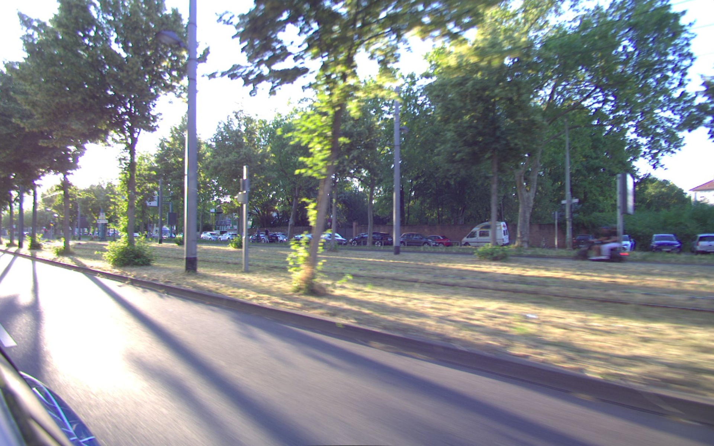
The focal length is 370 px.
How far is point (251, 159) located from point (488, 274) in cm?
2003

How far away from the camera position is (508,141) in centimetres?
1516

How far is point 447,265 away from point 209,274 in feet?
27.9

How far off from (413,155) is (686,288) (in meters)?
23.7

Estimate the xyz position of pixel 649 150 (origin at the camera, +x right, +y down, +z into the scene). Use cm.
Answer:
(2011, -469, 2505)

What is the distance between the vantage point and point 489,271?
11.7 m

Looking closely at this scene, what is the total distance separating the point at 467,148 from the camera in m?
15.9

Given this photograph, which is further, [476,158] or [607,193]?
[607,193]

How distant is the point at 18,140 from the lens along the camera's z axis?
17240mm

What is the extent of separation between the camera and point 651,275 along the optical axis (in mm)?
10629

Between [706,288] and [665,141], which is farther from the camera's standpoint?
[665,141]

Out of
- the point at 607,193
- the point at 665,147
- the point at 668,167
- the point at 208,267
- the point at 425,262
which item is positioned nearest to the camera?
the point at 208,267

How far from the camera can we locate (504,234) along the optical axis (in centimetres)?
3635

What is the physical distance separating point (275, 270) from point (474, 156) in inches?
389

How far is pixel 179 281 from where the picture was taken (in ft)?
31.0

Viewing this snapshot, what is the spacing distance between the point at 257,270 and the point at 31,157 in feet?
51.7

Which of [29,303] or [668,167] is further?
[668,167]

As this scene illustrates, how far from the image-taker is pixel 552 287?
834 cm

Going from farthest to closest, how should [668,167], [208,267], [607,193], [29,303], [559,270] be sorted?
[607,193] > [668,167] > [208,267] > [559,270] > [29,303]

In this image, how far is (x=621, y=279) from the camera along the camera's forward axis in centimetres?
956

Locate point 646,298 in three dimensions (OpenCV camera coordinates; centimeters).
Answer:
(548, 139, 690)

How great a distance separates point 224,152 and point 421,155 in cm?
1615

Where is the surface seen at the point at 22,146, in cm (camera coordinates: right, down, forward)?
(-1646, -368, 1857)
